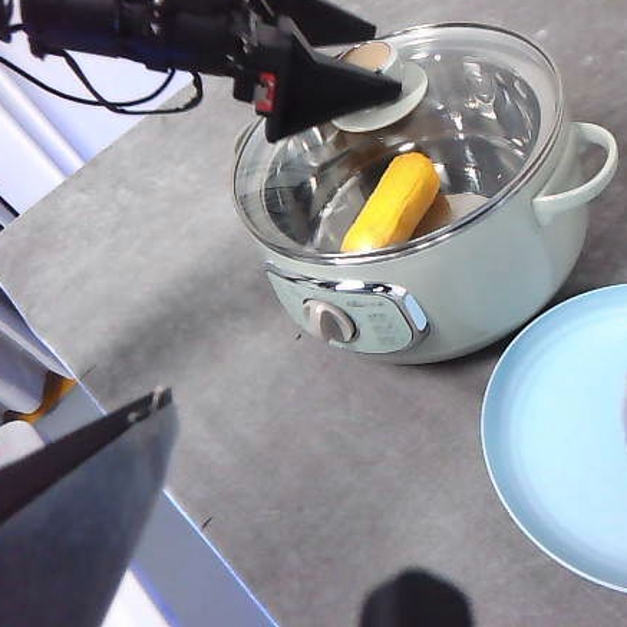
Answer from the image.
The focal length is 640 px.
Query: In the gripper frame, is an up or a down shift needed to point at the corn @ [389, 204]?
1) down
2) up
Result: 1)
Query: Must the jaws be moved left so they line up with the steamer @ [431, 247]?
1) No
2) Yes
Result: 1)
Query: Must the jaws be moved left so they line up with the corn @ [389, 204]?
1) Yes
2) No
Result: 1)
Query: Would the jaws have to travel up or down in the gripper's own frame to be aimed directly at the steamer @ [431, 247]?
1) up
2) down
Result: 2)
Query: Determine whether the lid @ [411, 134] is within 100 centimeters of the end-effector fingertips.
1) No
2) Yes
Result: 2)
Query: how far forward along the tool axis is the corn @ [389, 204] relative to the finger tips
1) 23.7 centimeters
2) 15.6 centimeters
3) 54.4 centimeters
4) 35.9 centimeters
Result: 4)
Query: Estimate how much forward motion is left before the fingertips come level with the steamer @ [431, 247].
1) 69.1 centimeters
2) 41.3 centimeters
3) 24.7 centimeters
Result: 3)
